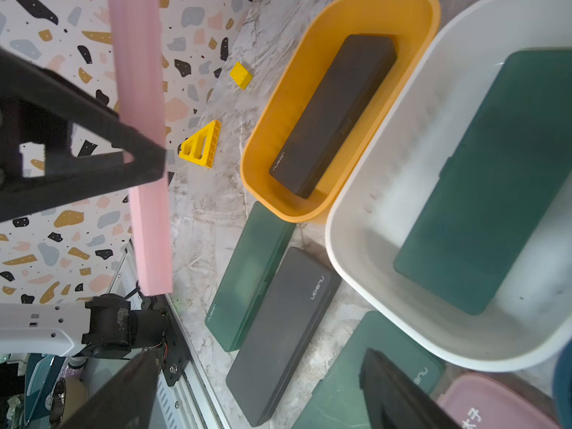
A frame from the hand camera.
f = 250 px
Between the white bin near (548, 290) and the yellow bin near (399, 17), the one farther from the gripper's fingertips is the yellow bin.
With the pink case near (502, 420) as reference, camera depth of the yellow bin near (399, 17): farther.
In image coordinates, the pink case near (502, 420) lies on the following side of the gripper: right.
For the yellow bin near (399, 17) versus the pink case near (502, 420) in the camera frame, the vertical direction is up.
